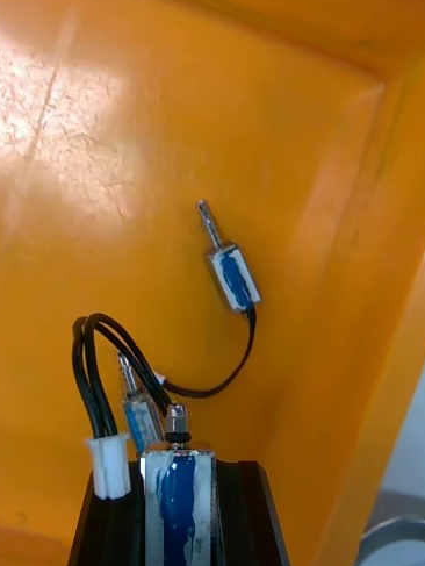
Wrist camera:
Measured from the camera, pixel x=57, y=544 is 0.23 metres away.
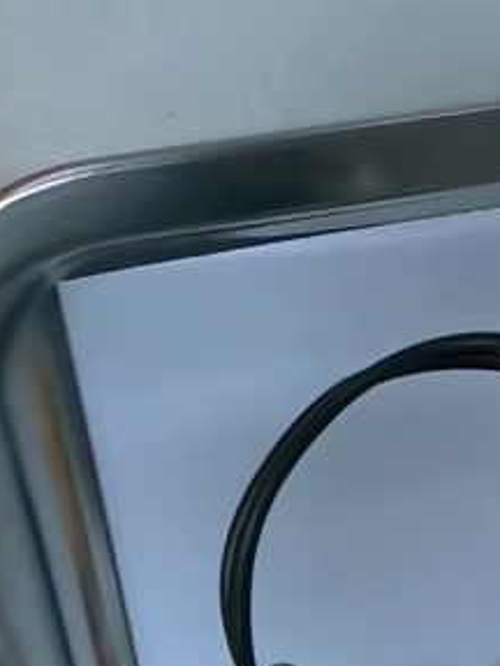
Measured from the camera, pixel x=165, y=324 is 0.17 metres away.
